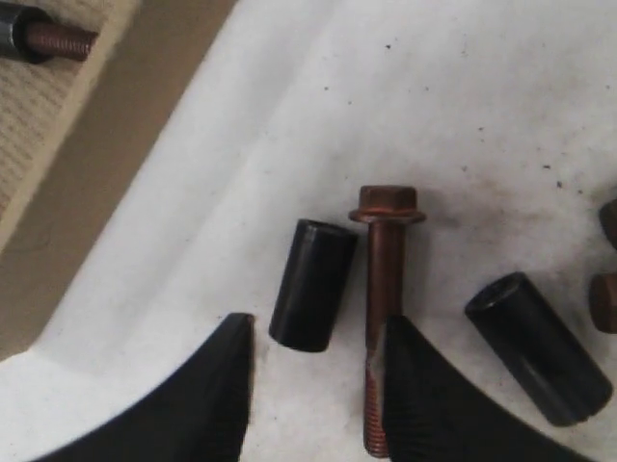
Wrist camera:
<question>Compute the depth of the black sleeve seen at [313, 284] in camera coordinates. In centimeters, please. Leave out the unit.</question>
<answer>12.7</answer>
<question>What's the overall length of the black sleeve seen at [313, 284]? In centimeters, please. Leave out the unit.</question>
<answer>3.5</answer>
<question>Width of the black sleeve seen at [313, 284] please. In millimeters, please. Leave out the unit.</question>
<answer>17</answer>
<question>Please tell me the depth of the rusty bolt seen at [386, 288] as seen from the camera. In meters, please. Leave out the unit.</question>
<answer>0.125</answer>
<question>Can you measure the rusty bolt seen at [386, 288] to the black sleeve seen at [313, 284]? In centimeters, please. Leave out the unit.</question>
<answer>1.9</answer>
